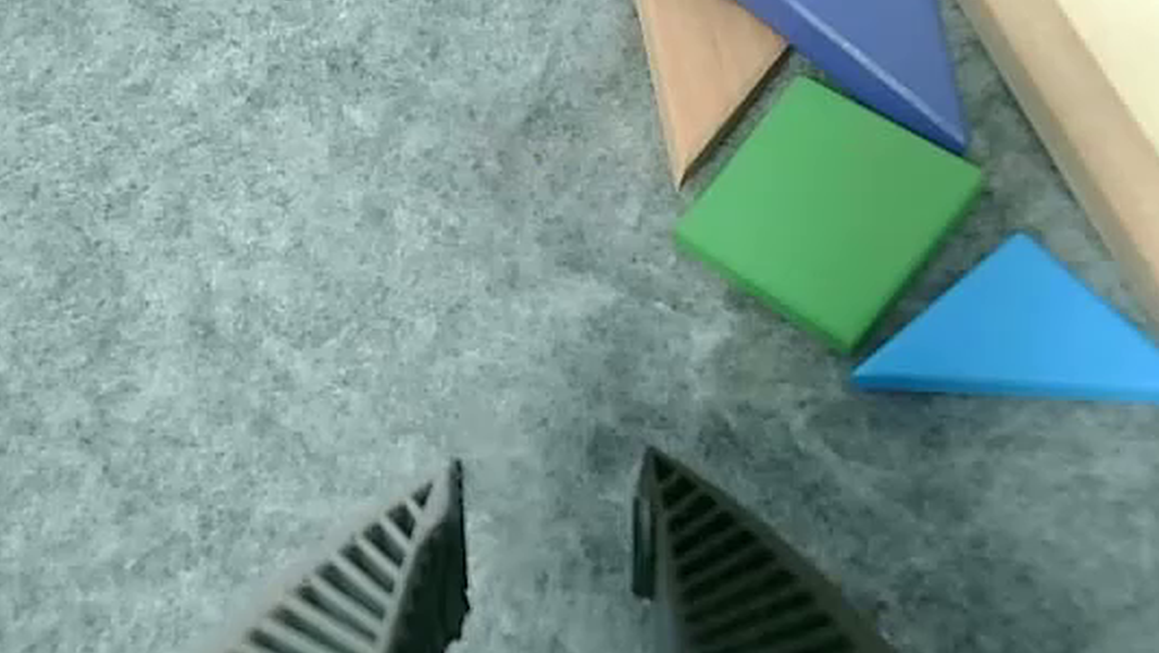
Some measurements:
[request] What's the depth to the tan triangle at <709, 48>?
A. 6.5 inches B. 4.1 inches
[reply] A. 6.5 inches
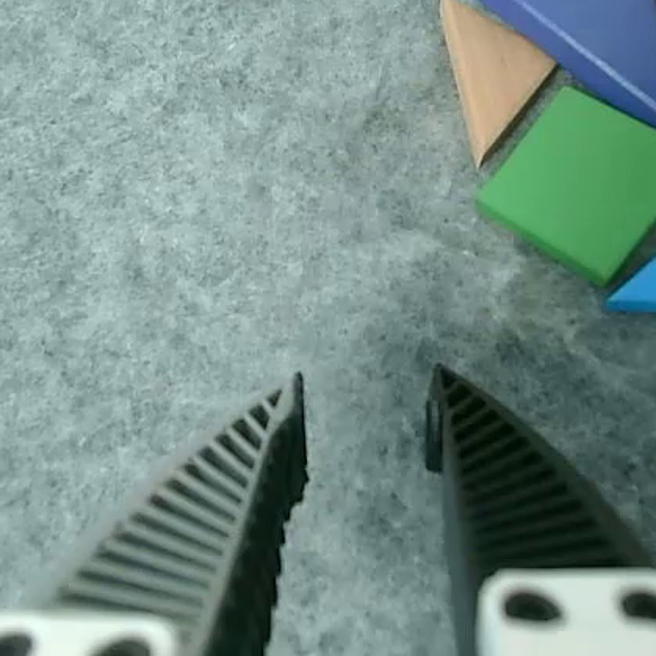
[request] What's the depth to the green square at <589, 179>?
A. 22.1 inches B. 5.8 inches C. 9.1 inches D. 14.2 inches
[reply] B. 5.8 inches
